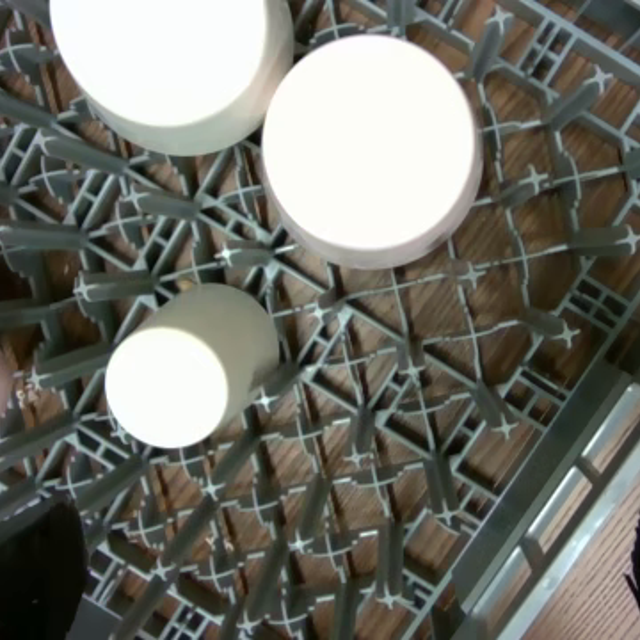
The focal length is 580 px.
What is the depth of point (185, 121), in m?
0.273
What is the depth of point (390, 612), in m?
0.385
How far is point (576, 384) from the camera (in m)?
0.350
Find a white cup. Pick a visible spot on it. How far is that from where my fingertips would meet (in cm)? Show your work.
Where the fingertips would meet: pixel (356, 529), depth ≈ 9.5 cm
White cup: pixel (191, 363), depth ≈ 25.7 cm
Forward = object depth - fingertip depth = 25.7 - 9.5 = 16.2 cm
Right of the fingertips ≈ -7.4 cm
Down from the fingertips ≈ -1.4 cm
Straight-line distance = √(forward² + right² + down²) = √(16.2² + (-7.4)² + (-1.4)²) = 17.9 cm
